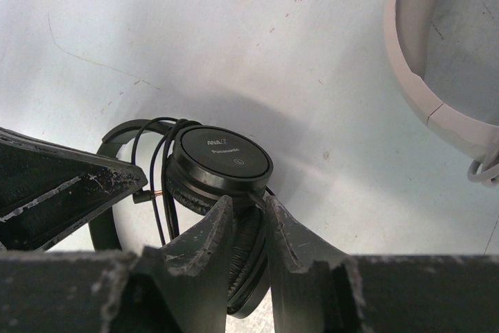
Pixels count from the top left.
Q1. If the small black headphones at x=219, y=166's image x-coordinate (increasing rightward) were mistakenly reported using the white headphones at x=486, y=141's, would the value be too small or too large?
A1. Too large.

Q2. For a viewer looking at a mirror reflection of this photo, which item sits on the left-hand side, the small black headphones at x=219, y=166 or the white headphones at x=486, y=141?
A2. The white headphones.

